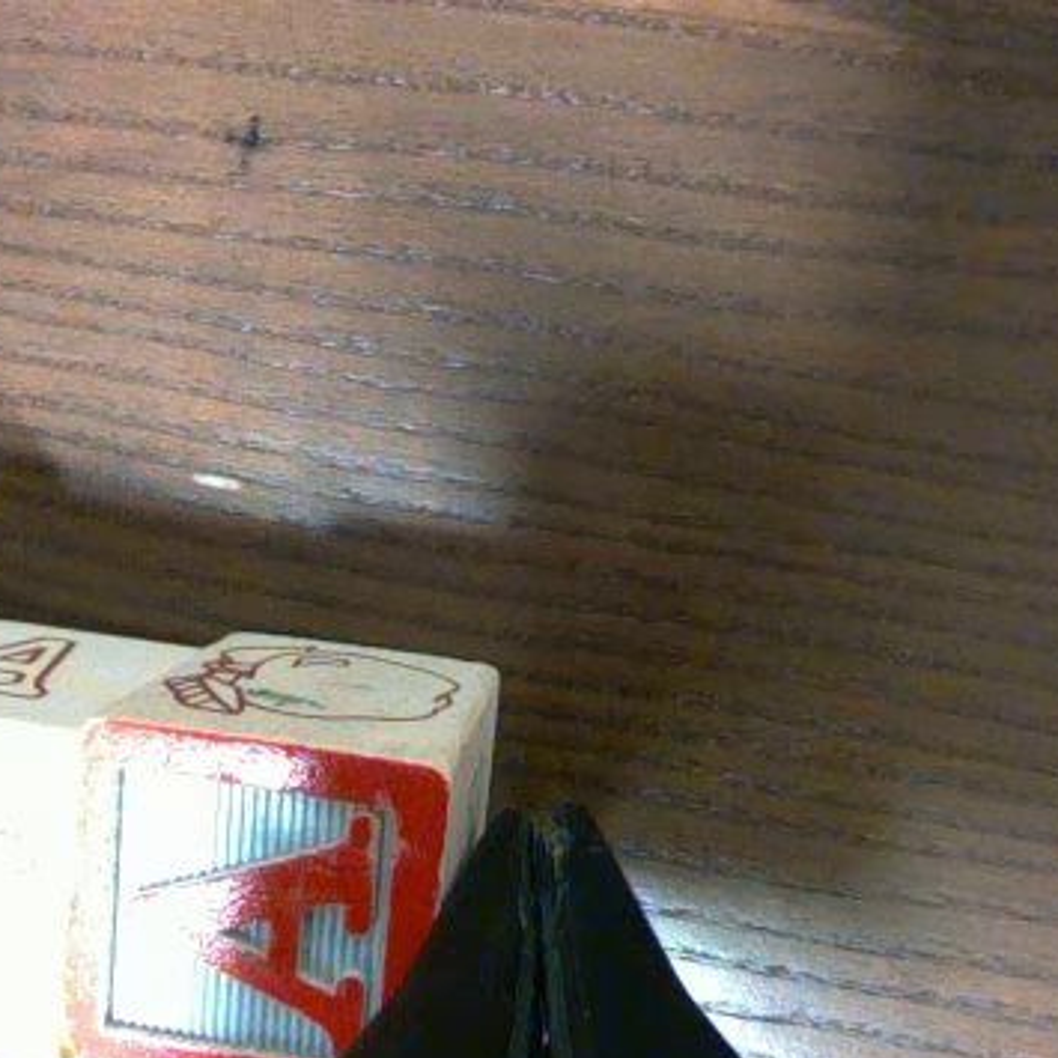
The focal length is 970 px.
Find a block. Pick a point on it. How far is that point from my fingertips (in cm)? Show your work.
Where the fingertips would meet: pixel (516, 887), depth ≈ 9.5 cm
Block: pixel (284, 764), depth ≈ 7.5 cm
Ahead = object depth - fingertip depth = 7.5 - 9.5 = -2.0 cm
Right of the fingertips ≈ -1.8 cm
Down from the fingertips ≈ -1.7 cm
Straight-line distance = √(ahead² + right² + down²) = √((-2.0)² + (-1.8)² + (-1.7)²) = 3.2 cm
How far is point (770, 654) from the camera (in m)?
0.097
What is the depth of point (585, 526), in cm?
9.8
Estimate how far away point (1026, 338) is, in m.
0.091
